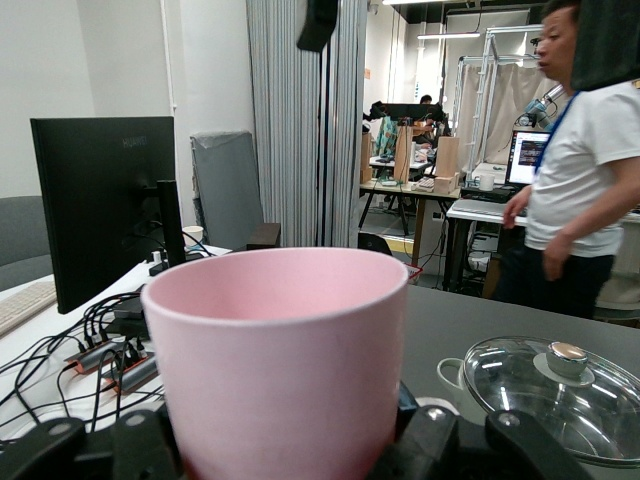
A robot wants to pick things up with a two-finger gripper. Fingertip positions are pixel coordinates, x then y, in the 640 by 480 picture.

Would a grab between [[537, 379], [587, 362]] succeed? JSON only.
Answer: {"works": true}

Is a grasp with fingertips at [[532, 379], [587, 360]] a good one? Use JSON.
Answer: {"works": true}

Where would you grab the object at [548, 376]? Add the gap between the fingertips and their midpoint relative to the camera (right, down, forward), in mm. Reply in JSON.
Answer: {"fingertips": [[537, 378], [593, 368]], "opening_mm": 75, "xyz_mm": [308, 164, 490]}

